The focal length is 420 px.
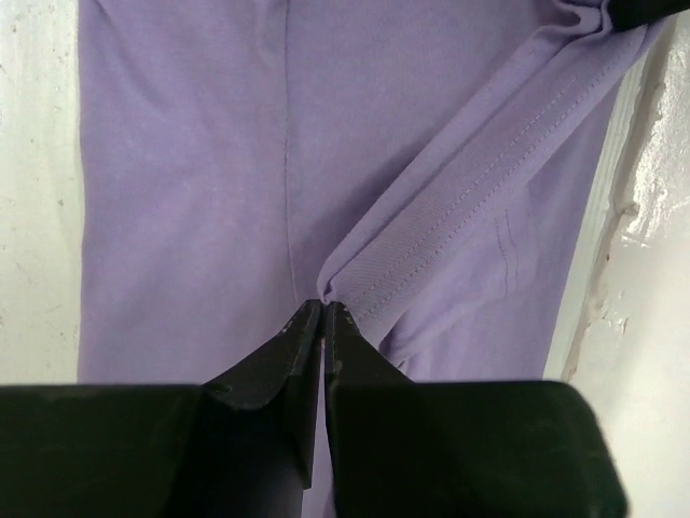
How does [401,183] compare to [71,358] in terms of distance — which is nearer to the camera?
[401,183]

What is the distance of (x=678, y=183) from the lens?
0.226 m

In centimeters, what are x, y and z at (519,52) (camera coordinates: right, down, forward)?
(7.5, -8.7, 17.1)

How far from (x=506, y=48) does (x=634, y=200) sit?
4.67 inches

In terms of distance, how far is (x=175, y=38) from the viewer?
165 millimetres

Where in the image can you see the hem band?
(464, 205)

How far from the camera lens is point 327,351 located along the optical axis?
0.325 ft

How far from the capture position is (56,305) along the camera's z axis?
0.181 meters

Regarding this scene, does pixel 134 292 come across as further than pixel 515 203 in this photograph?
No

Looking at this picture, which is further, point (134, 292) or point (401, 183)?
point (134, 292)

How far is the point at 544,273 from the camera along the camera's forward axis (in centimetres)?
22.2

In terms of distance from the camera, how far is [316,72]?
6.83 inches

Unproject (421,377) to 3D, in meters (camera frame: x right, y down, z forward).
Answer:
(0.043, 0.057, 0.214)

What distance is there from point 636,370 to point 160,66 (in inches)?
11.90

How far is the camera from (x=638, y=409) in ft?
0.851

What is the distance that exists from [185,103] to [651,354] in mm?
290

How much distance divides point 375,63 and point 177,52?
0.263 ft

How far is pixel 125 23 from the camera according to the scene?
16.0cm
